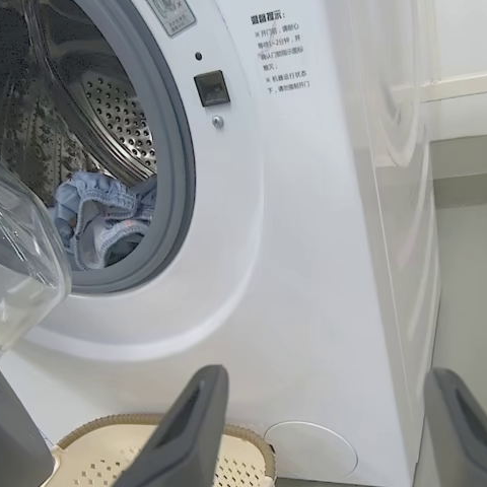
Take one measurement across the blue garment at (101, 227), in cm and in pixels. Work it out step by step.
Actual size ≈ 9.1 cm
Edge pixels: (99, 268), (105, 175)
Apparent size = √((105 - 99)² + (268 - 175)²) = 93 px
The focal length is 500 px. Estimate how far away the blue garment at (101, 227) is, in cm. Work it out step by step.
Depth = focal length · actual size / apparent size = 500 · 9.1 / 93 = 48.9 cm
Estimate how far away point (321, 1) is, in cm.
28.6
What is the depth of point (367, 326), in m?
0.409
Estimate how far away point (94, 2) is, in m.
0.328
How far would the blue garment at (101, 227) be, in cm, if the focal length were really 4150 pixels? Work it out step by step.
Depth = focal length · actual size / apparent size = 4150 · 9.1 / 93 = 406.1 cm
